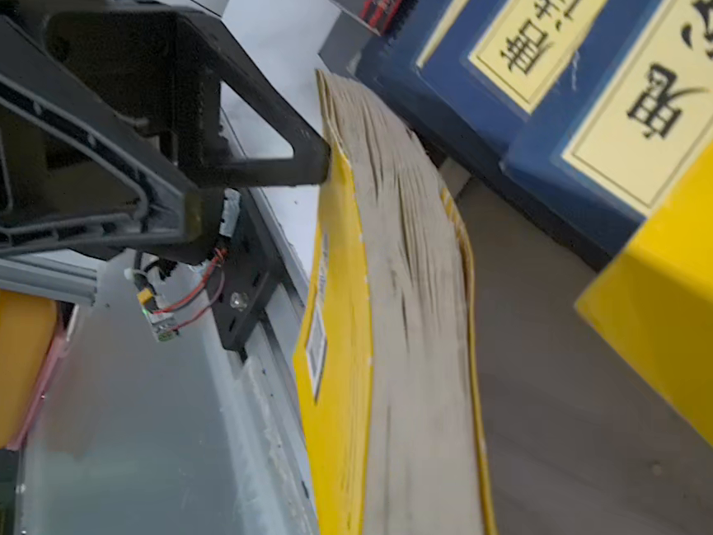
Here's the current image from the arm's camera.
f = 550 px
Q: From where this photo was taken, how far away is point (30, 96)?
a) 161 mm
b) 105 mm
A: a)
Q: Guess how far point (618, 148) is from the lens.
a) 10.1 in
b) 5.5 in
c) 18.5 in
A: b)
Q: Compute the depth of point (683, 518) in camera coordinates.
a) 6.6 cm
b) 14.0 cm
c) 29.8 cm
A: b)
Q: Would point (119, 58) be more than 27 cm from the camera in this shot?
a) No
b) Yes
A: a)
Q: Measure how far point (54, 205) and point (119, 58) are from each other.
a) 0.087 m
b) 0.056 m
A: b)
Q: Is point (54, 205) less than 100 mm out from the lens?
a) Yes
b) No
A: b)
